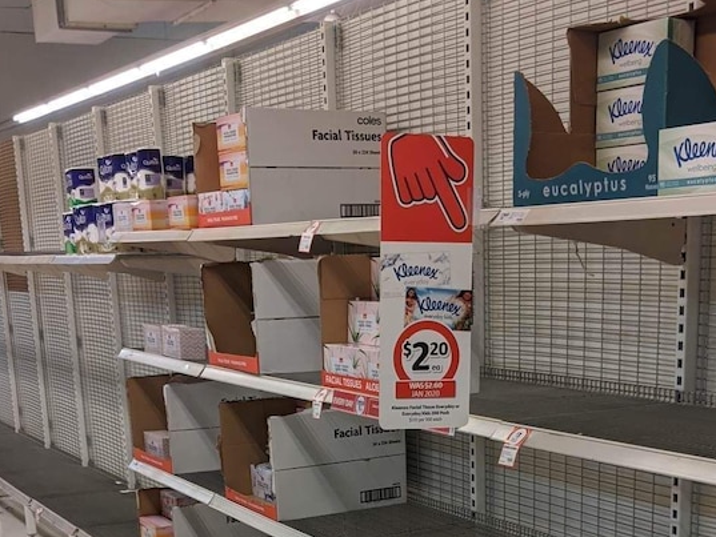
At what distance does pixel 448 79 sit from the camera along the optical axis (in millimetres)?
2483

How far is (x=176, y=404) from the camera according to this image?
3175 mm

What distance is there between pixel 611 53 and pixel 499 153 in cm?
79

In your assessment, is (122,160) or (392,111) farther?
(122,160)

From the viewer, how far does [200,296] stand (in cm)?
382

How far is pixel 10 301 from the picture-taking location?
6264 mm

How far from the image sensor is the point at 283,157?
2530mm

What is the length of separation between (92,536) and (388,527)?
1.98 m

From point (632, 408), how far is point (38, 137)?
4.79 meters

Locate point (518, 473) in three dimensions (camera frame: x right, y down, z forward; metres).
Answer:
(0.48, 0.61, 2.30)

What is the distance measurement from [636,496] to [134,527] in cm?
277

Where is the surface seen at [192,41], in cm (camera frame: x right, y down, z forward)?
(-75, -103, 366)

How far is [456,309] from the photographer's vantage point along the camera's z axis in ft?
5.48

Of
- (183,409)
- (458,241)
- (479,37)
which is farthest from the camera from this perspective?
(183,409)

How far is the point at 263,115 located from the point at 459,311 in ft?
3.60

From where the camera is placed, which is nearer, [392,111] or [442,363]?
[442,363]

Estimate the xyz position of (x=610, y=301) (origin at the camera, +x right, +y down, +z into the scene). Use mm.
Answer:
(668, 88, 2037)

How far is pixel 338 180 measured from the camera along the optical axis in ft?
8.57

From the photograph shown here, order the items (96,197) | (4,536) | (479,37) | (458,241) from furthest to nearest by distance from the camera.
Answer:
(4,536)
(96,197)
(479,37)
(458,241)

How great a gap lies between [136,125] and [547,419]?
10.5 feet

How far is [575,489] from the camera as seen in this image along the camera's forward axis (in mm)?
2119

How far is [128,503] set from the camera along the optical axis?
14.1 ft
